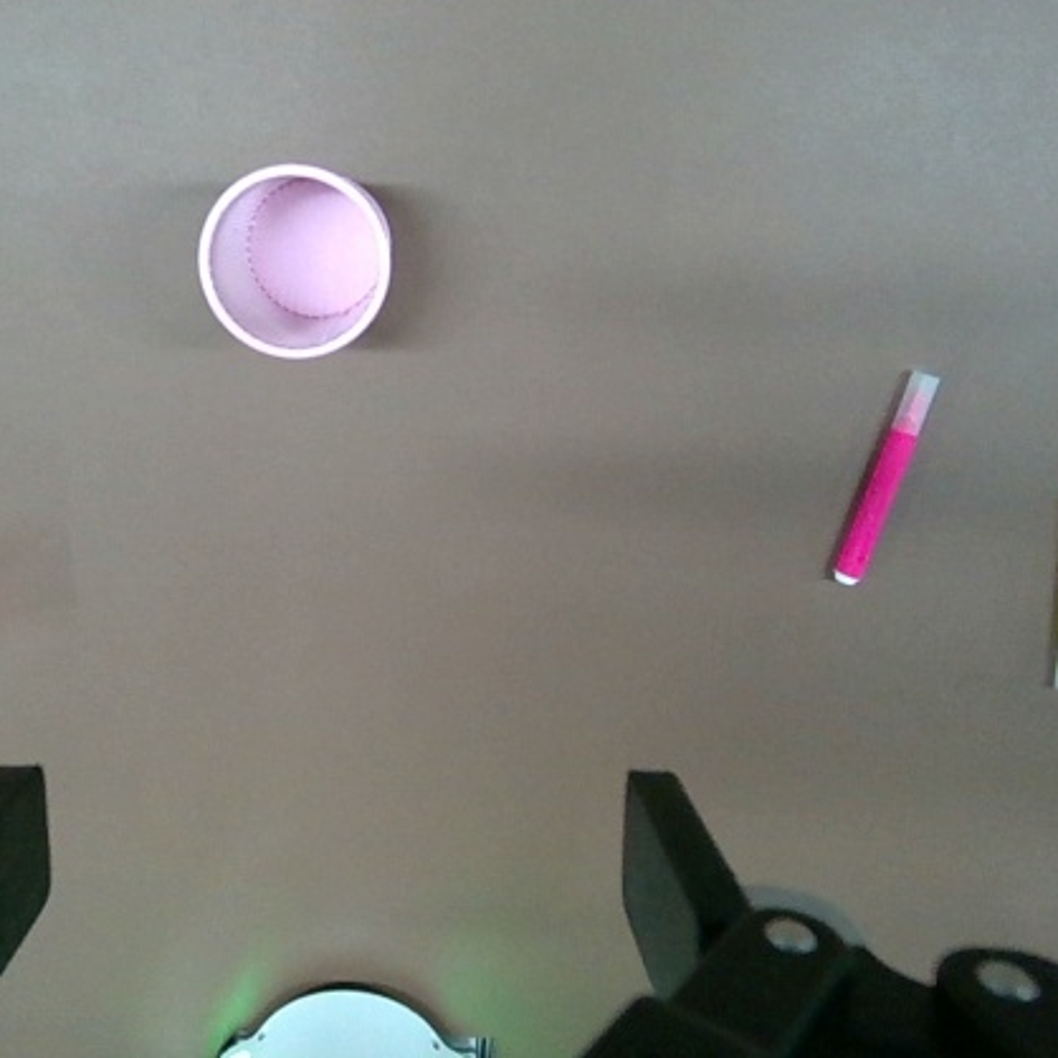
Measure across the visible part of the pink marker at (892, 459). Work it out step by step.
True size ≈ 13.2 cm
Edges: (843, 584), (926, 374)
Size in pixels = √((926 − 843)² + (584 − 374)²) = 226 px
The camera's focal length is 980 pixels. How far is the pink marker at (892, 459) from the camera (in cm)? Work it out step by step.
Depth = focal length × true size / size in pixels = 980 × 13.2 / 226 = 57.2 cm
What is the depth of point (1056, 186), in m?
0.533
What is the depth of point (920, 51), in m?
0.516
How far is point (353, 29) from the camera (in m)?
0.523
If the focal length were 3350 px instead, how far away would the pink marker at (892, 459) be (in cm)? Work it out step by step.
Depth = focal length × true size / size in pixels = 3350 × 13.2 / 226 = 195.7 cm
